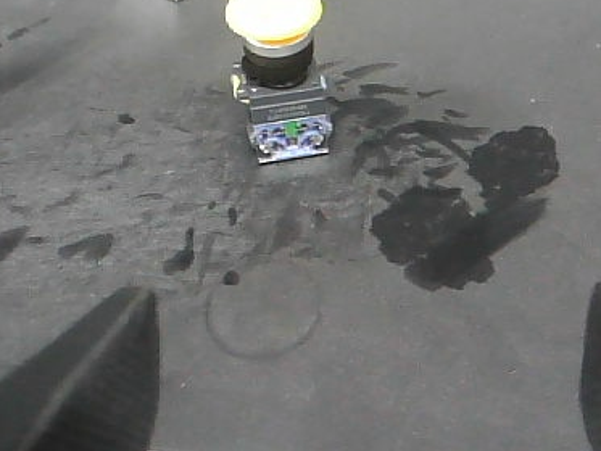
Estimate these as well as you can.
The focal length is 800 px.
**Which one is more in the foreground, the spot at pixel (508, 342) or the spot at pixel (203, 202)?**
spot at pixel (508, 342)

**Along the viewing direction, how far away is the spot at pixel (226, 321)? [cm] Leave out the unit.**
30.9

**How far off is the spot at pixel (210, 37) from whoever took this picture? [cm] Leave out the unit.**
43.1

